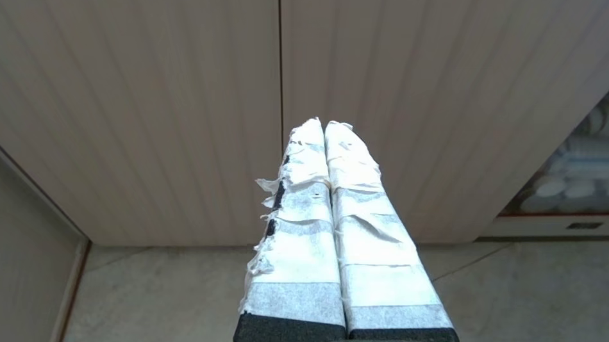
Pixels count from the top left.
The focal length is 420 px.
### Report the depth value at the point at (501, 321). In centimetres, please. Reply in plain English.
The point at (501, 321) is at a depth of 88 centimetres.

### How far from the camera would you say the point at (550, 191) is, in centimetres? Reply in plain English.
Relative to the camera, the point at (550, 191) sits at a depth of 85 centimetres.

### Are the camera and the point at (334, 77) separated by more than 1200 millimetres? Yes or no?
No

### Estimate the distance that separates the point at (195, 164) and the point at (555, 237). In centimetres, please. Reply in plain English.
The real-world distance between the point at (195, 164) and the point at (555, 237) is approximately 83 centimetres.

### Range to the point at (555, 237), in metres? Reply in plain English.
Relative to the camera, the point at (555, 237) sits at a depth of 0.98 metres.

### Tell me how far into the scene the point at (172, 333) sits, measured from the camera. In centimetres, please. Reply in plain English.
The point at (172, 333) appears at a camera distance of 86 centimetres.

